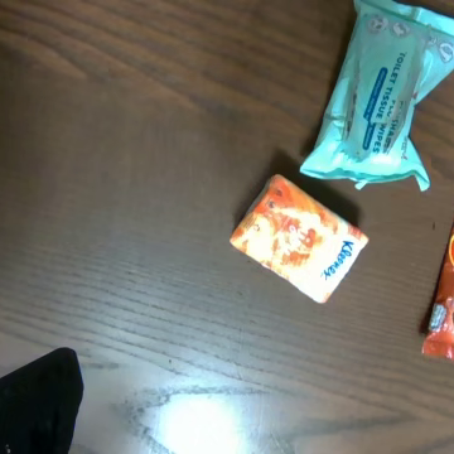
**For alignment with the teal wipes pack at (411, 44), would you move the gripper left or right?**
It's right for the teal wipes pack at (411, 44).

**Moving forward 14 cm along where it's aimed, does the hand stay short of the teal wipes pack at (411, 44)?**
Yes.

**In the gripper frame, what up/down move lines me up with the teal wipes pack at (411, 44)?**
The gripper should go 6.4 cm up.

